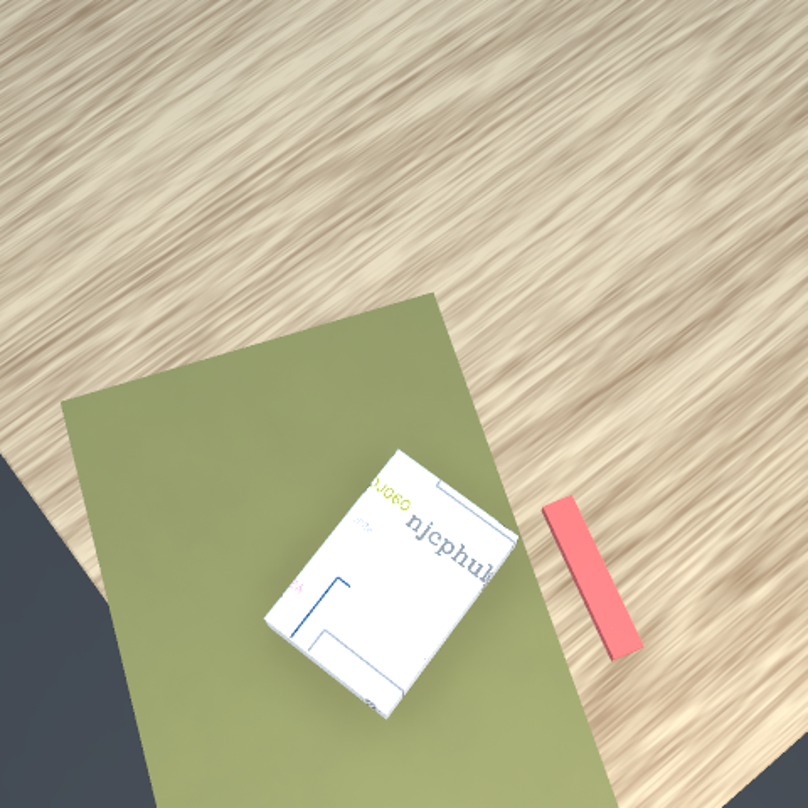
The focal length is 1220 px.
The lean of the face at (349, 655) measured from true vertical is 90°.
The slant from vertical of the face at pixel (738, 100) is 90°.
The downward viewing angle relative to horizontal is 71°.
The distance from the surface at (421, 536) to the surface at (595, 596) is 4.9 inches.
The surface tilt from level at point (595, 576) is 0°.
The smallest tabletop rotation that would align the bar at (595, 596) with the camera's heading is 23°.
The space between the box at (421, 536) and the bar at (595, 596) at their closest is 1.1 inches.
